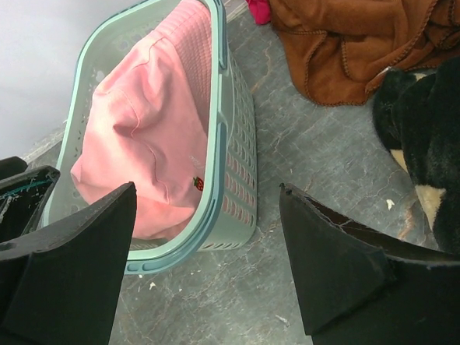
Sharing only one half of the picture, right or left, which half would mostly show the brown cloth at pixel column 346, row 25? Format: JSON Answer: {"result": "right"}
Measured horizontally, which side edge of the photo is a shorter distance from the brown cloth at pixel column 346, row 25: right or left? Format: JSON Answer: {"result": "right"}
